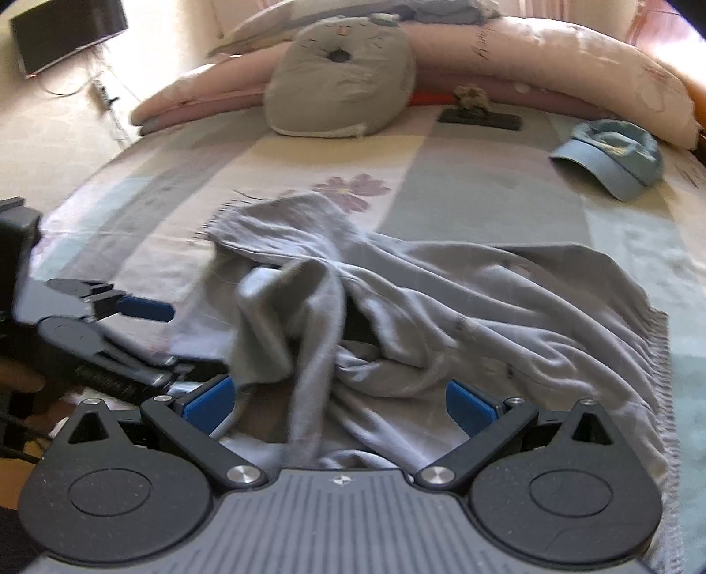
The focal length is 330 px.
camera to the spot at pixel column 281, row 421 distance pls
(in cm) 22 cm
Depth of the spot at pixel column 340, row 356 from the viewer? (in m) 0.21 m
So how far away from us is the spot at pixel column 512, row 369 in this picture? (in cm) 20 cm
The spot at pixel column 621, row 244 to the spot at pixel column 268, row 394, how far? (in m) 0.39 m
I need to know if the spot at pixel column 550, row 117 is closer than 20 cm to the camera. No
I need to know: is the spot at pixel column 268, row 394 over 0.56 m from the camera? No
